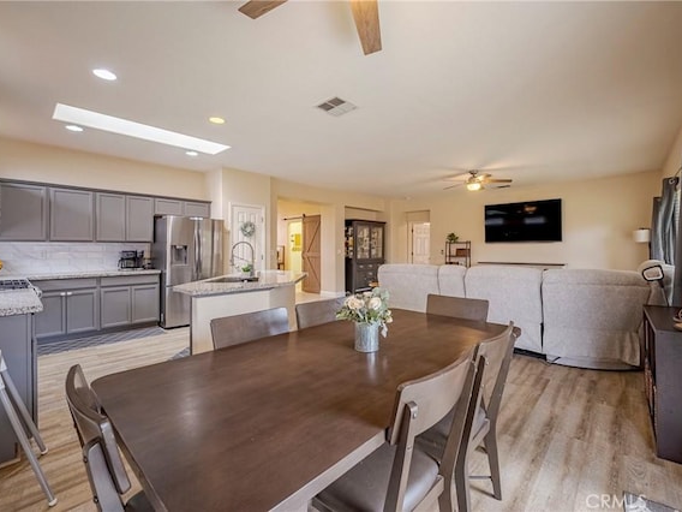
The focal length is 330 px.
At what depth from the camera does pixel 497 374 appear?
4.69 feet

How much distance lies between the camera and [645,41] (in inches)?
84.8

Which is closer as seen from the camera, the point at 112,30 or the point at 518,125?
the point at 112,30

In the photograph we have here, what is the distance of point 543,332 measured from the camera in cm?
347

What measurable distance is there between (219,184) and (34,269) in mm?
2756

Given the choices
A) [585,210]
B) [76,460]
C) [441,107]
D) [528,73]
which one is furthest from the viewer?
[585,210]

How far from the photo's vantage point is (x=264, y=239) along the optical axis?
6.32 metres

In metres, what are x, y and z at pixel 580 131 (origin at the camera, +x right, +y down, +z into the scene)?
(2.92, -1.51, 3.82)

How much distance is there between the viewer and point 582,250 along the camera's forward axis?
21.8 feet

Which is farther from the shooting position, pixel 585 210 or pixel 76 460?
pixel 585 210

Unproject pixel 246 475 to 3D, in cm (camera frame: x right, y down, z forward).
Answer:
(-21, 49, 74)

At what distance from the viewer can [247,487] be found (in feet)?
2.32

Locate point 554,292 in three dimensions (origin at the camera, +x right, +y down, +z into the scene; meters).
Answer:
(2.24, 0.38, 3.31)

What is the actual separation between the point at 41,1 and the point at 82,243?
12.7ft

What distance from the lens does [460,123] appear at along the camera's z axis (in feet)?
11.8

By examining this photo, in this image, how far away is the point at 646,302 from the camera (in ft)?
9.79

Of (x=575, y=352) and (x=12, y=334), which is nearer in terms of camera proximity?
(x=12, y=334)

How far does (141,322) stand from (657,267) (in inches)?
257

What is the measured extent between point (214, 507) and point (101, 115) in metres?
4.71

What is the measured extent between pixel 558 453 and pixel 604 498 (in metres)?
0.35

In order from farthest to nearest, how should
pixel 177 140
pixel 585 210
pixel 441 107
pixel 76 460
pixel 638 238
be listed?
pixel 585 210
pixel 638 238
pixel 177 140
pixel 441 107
pixel 76 460

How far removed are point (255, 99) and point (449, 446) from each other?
3.18m

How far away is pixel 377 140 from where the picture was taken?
422 cm
